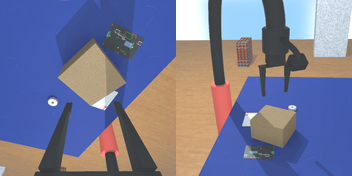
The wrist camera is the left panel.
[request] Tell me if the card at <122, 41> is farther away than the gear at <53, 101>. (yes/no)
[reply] No.
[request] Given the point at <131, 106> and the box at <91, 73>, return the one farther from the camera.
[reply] The point at <131, 106>.
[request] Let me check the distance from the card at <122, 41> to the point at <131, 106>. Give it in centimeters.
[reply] 128.7 centimeters.
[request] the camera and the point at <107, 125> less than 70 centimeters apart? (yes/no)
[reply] Yes.
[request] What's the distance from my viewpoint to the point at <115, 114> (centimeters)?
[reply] 38.2 centimeters.
